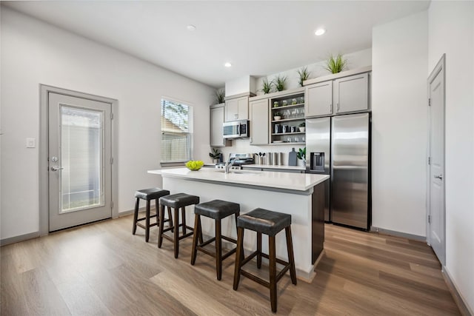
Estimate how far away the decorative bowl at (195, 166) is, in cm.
286.3
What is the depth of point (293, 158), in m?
4.277
